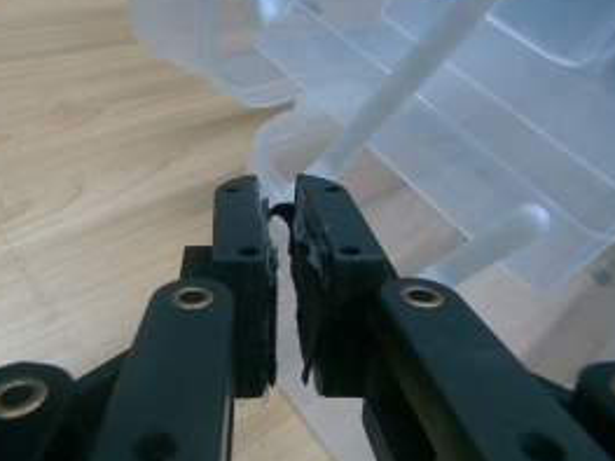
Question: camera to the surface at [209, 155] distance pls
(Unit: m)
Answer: 0.353 meters

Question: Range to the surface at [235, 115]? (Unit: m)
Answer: 0.393 meters

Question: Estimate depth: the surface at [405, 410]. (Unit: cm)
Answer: 7.7 centimeters

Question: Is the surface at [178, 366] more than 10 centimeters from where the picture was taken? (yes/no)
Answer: no

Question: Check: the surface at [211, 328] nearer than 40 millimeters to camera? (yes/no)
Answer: no

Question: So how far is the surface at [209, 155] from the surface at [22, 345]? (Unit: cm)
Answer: 18.1 centimeters

